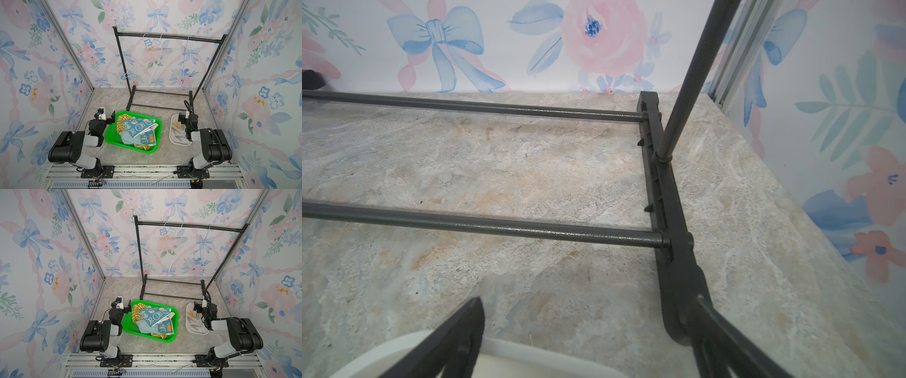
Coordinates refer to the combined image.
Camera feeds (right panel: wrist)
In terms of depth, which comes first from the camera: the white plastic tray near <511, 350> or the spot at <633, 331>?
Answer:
white plastic tray near <511, 350>
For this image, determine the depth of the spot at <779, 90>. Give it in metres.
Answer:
0.313
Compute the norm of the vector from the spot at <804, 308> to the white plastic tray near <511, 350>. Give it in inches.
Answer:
8.7
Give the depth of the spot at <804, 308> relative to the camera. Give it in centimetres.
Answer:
16.9
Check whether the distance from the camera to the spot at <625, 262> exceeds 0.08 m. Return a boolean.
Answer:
true
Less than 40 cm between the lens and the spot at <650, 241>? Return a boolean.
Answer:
true
